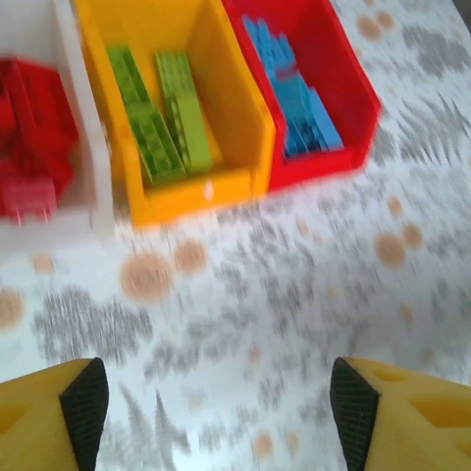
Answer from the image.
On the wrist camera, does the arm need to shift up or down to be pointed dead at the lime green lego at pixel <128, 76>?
Up.
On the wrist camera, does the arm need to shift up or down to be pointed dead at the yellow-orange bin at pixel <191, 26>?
Up.
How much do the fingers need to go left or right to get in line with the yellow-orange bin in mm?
Left by 23 mm.
